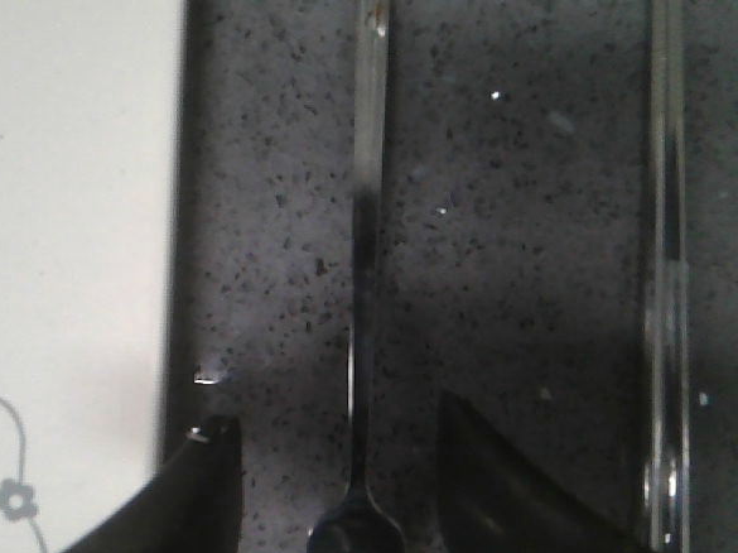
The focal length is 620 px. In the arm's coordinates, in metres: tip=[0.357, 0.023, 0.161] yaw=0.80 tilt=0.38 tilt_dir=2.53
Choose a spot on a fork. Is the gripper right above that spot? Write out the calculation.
Fork: pixel (355, 548)
Going straight down, the gripper lands at: (356, 413)
Offset right in the picture ≈ 0.000 m
Offset up in the picture ≈ -0.033 m
Picture right, in the arm's axes = (cos(yaw), sin(yaw)) = (cos(0.80), sin(0.80)) = (0.697, 0.717)
Picture up, in the arm's axes = (-sin(yaw), cos(yaw)) = (-0.717, 0.697)
Move = offset right · picture right + offset up · picture up = 0.000 · (0.697, 0.717) + (-0.033) · (-0.717, 0.697) = (0.024, -0.023) m
New position = tip + move = (0.357, 0.023) + (0.024, -0.023) = (0.381, 0.000) m
Distance to move = √(0.024² + (-0.023)²) = 0.033 m
Lined up (within 0.02 m)? 0.033 ≥ 0.02, so no
